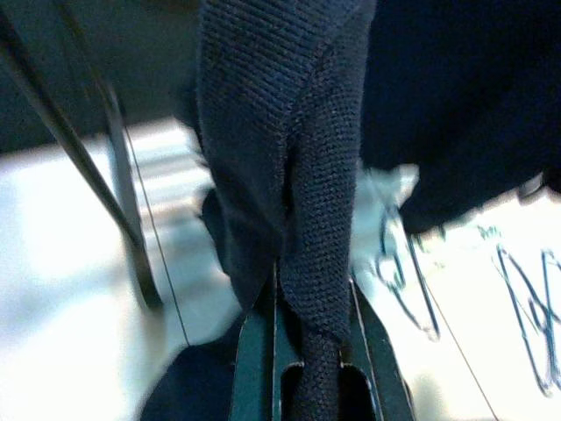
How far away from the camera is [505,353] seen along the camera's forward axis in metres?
0.804

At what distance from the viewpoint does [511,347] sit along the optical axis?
81.0 centimetres

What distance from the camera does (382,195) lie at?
0.928 m

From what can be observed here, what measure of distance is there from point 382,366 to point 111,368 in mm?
741

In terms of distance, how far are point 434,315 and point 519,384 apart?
0.720 ft

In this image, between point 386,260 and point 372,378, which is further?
point 386,260

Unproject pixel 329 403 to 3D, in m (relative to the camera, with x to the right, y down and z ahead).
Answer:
(0.008, 0.035, 0.064)

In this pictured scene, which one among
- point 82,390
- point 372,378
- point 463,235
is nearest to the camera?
point 372,378

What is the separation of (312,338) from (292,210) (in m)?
0.025

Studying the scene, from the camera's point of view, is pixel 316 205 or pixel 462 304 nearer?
pixel 316 205

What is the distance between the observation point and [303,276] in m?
0.069

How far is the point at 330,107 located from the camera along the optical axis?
0.065 metres

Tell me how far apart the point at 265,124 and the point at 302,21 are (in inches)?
0.74

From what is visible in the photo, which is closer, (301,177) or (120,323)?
(301,177)

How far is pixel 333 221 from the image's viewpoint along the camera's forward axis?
6.6 cm

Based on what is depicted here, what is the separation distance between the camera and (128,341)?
687 millimetres

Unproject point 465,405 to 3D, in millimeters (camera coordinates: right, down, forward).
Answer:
(382, 410, 745)

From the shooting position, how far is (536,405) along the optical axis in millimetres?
760

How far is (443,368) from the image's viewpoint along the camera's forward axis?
77.7 cm

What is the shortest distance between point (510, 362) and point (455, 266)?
0.234 m

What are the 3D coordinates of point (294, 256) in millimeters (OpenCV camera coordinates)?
(2, 9, 70)

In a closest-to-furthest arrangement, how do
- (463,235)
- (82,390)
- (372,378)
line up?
(372,378)
(82,390)
(463,235)
